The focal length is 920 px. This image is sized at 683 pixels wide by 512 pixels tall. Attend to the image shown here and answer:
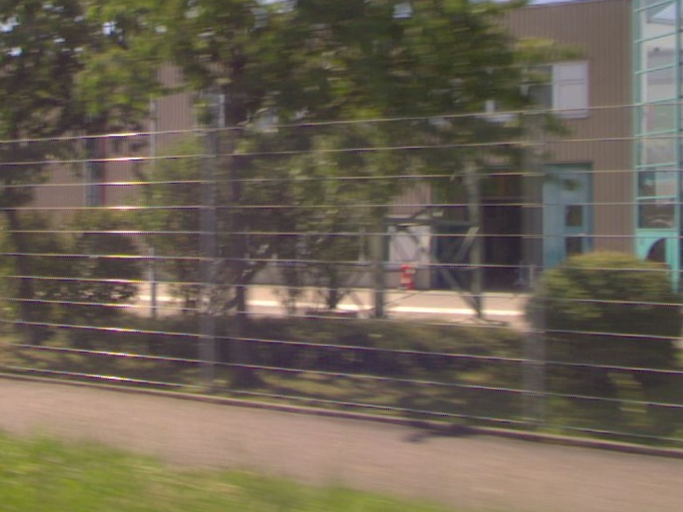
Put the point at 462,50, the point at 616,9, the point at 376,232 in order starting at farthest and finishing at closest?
the point at 616,9, the point at 376,232, the point at 462,50

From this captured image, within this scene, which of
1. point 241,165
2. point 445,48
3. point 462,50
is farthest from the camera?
point 241,165

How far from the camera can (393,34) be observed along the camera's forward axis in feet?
25.4

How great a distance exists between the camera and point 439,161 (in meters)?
9.42

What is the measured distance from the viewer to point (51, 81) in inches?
450

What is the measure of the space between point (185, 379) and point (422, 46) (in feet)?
14.4

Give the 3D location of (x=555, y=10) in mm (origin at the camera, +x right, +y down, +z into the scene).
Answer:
(7684, -8647, 34801)

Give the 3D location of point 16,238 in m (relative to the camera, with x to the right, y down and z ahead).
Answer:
(-4.15, -0.20, 11.24)

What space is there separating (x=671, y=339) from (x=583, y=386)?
1316 mm

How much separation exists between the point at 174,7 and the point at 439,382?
14.5ft

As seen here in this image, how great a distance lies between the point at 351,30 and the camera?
767 cm

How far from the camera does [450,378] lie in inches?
379

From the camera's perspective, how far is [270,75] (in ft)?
28.2

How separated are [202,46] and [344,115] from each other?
176cm

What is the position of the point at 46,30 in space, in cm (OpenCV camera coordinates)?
(-338, -249, 1004)

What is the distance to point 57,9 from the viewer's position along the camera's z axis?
11.8 meters

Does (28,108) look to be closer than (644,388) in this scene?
No

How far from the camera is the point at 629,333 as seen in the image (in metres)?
9.25

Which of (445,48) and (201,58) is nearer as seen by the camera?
(445,48)

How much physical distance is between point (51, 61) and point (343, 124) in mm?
4694

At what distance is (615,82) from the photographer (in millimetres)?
34223

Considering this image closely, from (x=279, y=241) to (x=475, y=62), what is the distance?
4.70 meters

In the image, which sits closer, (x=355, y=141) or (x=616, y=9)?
(x=355, y=141)
